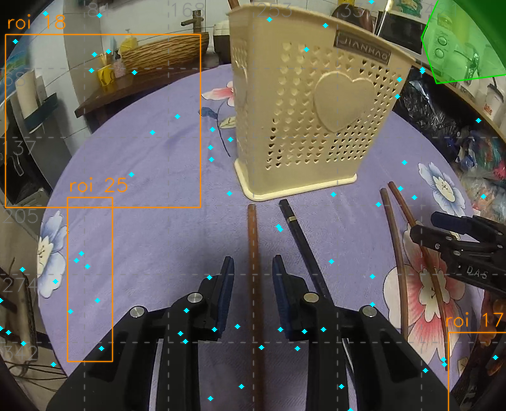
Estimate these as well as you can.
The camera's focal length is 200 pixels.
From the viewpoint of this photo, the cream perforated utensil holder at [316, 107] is 10.8 cm away.
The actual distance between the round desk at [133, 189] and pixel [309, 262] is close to 18.6 cm.
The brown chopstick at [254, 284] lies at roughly 13.2 cm from the camera.
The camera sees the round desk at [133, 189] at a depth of 17.7 cm.
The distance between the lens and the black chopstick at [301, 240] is 15.2 cm.
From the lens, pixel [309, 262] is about 14.2 cm away.
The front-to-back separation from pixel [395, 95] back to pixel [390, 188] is 9.2 cm.
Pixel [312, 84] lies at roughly 9.3 cm from the camera.
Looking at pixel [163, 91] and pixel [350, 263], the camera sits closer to pixel [350, 263].
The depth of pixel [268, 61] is 7.7 cm.
